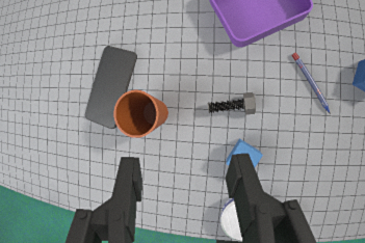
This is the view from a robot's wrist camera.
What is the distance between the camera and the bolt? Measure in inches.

The depth is 15.0 inches.

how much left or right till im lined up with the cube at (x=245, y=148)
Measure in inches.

Around 4.5 inches right.

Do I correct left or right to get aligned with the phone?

Left, that's it.

